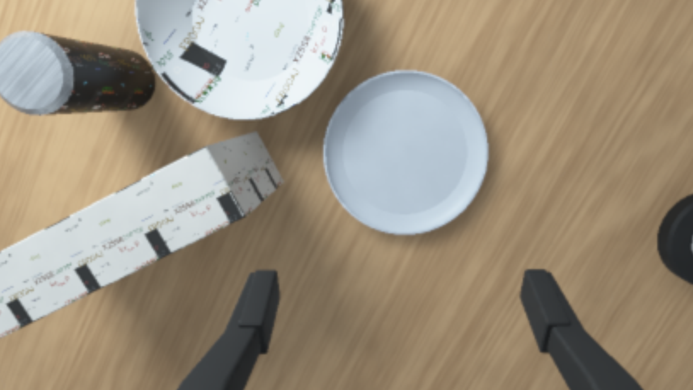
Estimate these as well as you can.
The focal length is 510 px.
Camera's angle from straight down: 11 degrees
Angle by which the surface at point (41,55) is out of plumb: 89 degrees
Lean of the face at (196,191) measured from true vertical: 90 degrees
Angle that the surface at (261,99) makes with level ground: 46 degrees
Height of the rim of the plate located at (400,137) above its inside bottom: 1 cm
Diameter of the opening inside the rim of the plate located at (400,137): 14 cm
